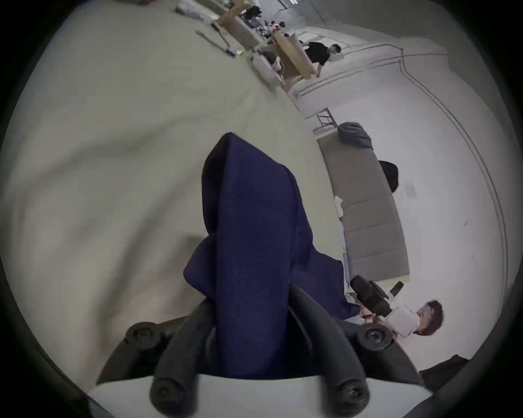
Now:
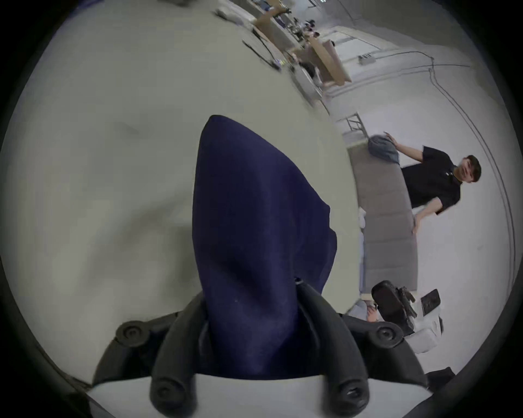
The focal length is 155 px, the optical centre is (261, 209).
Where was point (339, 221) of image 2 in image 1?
[311, 208]
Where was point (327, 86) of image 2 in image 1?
[294, 81]
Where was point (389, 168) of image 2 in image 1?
[363, 154]
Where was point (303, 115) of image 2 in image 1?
[259, 98]
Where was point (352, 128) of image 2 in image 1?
[323, 123]
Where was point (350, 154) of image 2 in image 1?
[320, 145]
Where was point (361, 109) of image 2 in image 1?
[331, 104]
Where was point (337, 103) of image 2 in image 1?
[306, 100]
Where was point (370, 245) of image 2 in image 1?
[351, 234]
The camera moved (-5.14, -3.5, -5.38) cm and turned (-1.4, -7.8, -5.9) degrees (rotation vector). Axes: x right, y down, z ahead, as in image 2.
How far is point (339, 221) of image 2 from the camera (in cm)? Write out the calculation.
In image 1: (311, 208)
Lens distortion: too large to triangulate
Depth by eye: about 48.1 cm
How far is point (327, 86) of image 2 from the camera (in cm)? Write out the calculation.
In image 1: (294, 81)
Lens distortion: too large to triangulate
Depth by eye: about 114.7 cm
